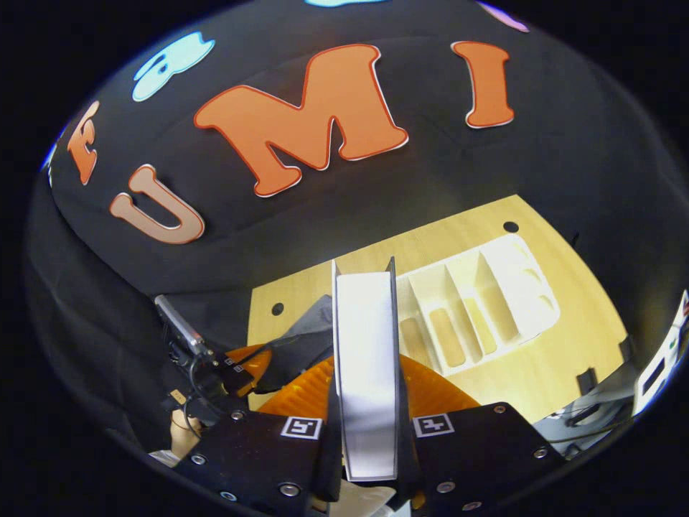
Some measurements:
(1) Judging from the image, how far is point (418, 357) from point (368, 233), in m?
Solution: 0.451
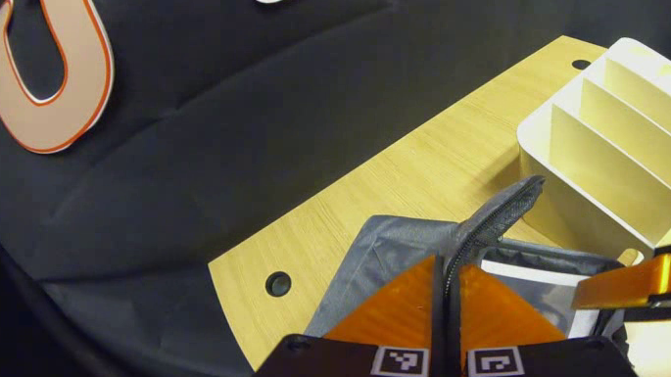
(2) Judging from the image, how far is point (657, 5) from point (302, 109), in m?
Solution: 1.279
